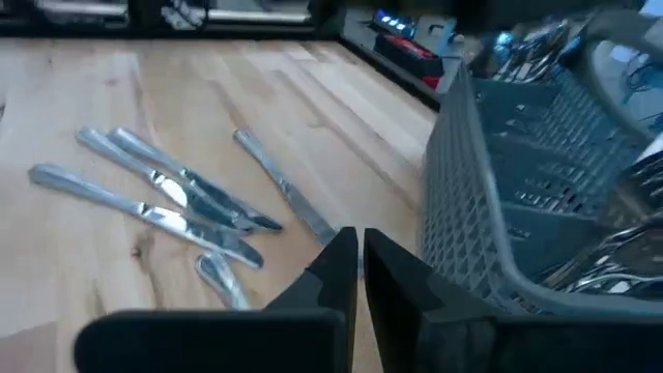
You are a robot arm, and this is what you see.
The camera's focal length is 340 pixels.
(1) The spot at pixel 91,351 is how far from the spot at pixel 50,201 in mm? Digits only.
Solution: 310
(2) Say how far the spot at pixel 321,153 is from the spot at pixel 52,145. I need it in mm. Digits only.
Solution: 267
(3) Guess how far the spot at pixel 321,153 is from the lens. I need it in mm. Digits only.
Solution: 391
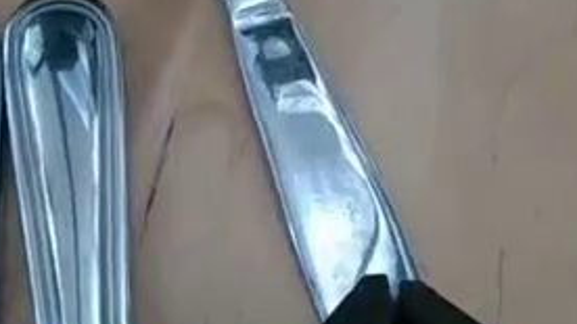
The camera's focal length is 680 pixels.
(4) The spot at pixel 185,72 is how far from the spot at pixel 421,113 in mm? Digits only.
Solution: 43
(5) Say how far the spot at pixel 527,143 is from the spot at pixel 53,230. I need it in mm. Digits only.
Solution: 84
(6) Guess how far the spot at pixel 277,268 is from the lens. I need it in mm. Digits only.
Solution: 111
